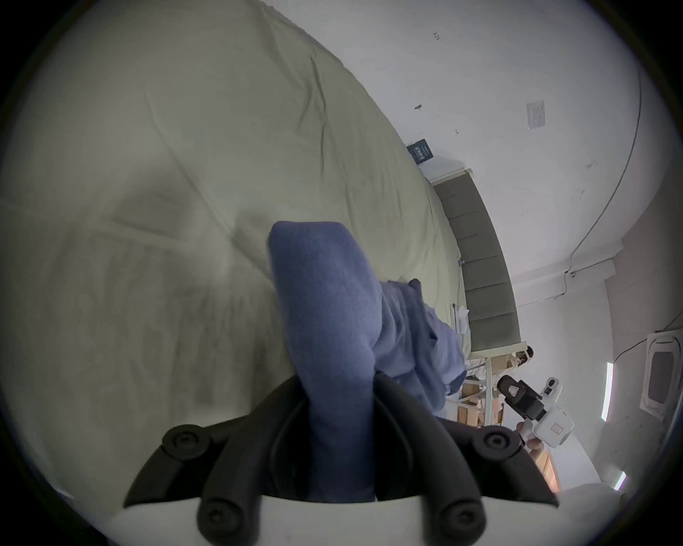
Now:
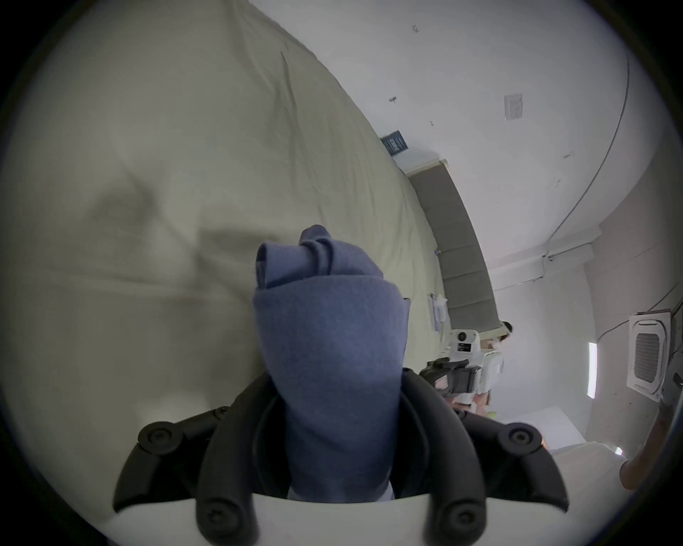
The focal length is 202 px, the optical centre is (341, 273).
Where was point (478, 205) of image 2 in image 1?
[502, 217]
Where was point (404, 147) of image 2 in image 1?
[430, 156]
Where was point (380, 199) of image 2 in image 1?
[406, 201]
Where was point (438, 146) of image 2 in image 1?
[463, 155]
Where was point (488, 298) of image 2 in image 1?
[511, 311]
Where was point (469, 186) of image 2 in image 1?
[494, 198]
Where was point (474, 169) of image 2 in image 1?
[499, 180]
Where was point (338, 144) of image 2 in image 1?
[366, 143]
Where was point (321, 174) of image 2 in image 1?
[349, 166]
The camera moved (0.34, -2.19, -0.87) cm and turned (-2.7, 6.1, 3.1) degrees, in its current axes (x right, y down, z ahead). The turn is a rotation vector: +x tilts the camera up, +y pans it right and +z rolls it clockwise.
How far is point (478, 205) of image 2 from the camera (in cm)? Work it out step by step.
Same point in image 1: (502, 217)
Lens distortion: too large to triangulate
Depth by eye ≈ 180.8 cm
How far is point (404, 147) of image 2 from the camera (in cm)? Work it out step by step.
Same point in image 1: (430, 156)
Lens distortion: too large to triangulate
Depth by eye ≈ 114.9 cm
